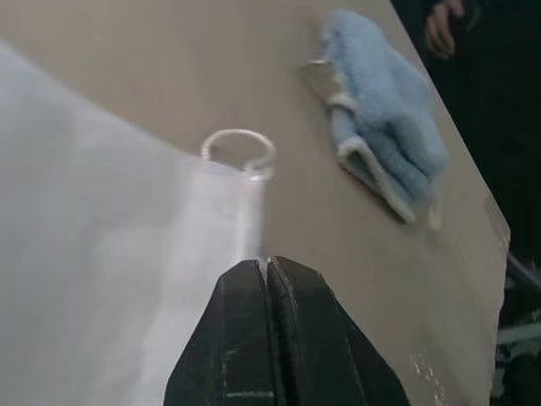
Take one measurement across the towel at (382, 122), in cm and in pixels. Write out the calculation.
Real size ≈ 16.3 cm
Opposite edges: (338, 10), (415, 203)
Apparent size = √((415 − 338)² + (203 − 10)²) = 208 px
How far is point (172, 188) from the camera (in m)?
0.20
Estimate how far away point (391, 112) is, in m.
0.32
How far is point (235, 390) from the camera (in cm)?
6.1
